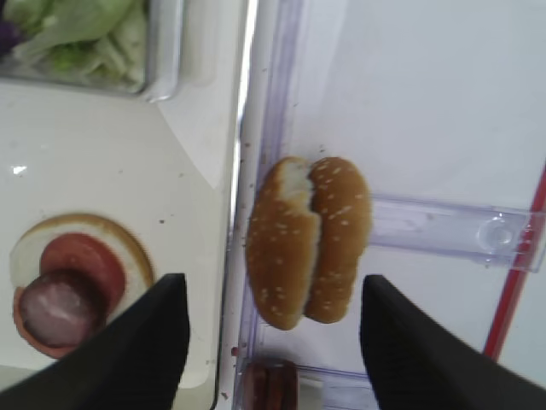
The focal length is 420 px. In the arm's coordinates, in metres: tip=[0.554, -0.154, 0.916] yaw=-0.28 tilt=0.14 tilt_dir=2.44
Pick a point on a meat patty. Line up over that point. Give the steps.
Meat patty: at (63, 307)
Where the gripper would land: (291, 225)
Offset right in the image ≈ -0.138 m
Offset up in the image ≈ -0.075 m
Image right, in the arm's axes = (cos(yaw), sin(yaw)) = (cos(-0.28), sin(-0.28)) = (0.961, -0.276)
Image up, in the arm's axes = (-sin(yaw), cos(yaw)) = (0.276, 0.961)
Move = offset right * image right + offset up * image up = -0.138 * (0.961, -0.276) + (-0.075) * (0.276, 0.961) = (-0.153, -0.034) m
New position = tip + move = (0.554, -0.154) + (-0.153, -0.034) = (0.401, -0.188) m
Distance to move = sqrt((-0.153)^2 + (-0.034)^2) = 0.157 m
Lined up already (within 0.02 m)? 0.157 >= 0.02, so no
